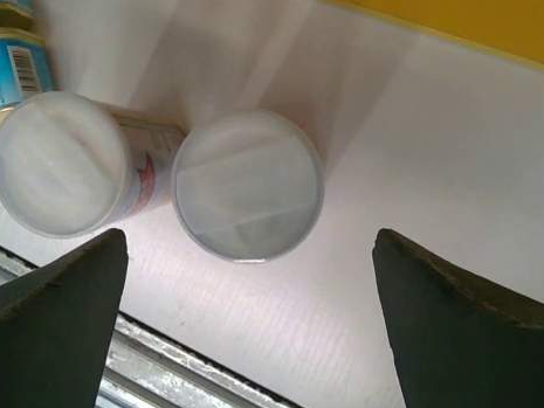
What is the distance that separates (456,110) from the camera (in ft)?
0.97

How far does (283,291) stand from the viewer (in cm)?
31.9

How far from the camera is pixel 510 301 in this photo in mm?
92

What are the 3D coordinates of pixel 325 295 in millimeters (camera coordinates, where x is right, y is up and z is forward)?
(36, -62, 317)

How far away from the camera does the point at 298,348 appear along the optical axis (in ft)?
1.06

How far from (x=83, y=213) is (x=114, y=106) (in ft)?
0.19

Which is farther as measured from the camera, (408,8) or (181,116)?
(181,116)

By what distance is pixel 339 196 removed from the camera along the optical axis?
0.31 meters

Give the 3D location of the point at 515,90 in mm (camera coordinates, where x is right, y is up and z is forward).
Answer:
(155, 72, 292)

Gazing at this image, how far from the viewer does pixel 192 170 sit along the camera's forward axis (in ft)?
0.63

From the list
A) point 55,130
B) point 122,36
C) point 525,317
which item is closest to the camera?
point 525,317

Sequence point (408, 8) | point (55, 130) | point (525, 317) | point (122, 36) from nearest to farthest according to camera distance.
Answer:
point (525, 317) → point (55, 130) → point (408, 8) → point (122, 36)

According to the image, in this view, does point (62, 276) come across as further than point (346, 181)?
No

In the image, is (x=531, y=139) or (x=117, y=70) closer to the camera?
(x=531, y=139)

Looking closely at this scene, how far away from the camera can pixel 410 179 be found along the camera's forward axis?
0.996ft

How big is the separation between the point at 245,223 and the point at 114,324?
0.07m

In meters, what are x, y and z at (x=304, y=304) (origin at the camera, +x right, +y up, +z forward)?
(0.022, -0.069, 0.319)

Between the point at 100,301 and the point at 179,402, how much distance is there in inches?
9.61

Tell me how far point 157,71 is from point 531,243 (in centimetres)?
27.4

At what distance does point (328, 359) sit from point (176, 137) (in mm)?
183

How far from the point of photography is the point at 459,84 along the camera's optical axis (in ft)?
0.97

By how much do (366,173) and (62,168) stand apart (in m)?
0.19

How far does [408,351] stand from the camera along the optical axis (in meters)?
0.12
